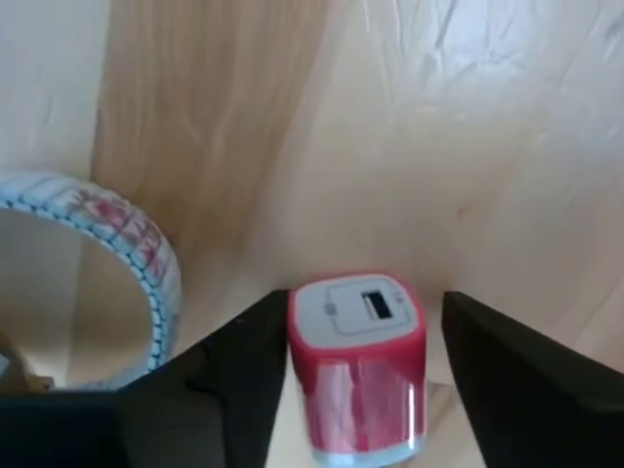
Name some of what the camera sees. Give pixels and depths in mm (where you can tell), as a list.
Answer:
- USB port [381,304]: 92 mm
- red-and-white charger cube [358,351]: 83 mm
- white tape ring [53,247]

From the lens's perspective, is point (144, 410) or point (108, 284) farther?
point (108, 284)

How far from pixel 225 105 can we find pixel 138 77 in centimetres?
1.8

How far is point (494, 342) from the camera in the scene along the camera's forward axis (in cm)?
7.7

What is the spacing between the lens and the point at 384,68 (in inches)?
3.35

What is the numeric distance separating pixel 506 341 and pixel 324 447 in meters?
0.046

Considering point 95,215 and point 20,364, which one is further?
point 20,364

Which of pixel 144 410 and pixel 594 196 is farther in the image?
pixel 594 196

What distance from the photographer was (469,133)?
0.091m

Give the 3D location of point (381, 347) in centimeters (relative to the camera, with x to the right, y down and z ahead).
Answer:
(1.4, 2.3, 8.4)

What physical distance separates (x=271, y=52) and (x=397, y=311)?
59mm

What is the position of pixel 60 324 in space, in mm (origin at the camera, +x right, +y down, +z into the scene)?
(-66, 24, 112)

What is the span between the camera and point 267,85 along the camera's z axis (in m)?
0.087

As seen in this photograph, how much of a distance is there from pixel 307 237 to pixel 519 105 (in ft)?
0.180

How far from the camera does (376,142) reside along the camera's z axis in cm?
9.2

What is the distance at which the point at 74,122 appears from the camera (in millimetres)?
90

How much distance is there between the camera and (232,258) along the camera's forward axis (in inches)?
4.08

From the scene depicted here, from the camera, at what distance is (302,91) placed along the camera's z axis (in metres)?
0.087
